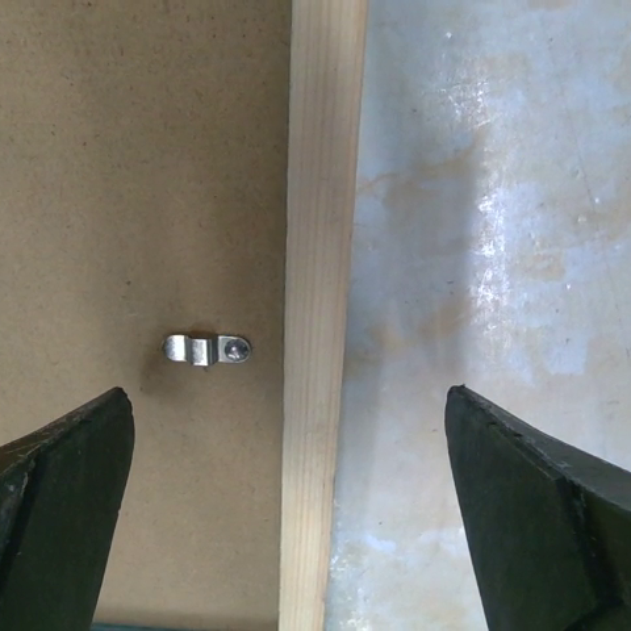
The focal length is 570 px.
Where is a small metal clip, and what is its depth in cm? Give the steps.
Pixel: (197, 349)
Edges: (163, 350), (250, 350)
Size in the image = 250 - 163 = 87 px
Real size: about 2.4 cm
Distance = focal length * real size / size in the image = 570 * 2.4 / 87 = 15.7 cm
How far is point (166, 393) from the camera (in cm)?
16.6
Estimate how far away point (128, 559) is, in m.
0.197
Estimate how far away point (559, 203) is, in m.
0.141
